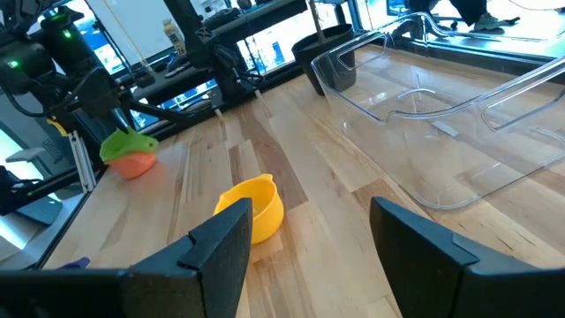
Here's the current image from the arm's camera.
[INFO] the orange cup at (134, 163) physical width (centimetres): 4.8
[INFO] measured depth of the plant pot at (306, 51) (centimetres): 50.3
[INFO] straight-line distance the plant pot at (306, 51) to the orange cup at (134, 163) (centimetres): 39.5
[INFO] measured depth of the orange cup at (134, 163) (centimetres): 56.2
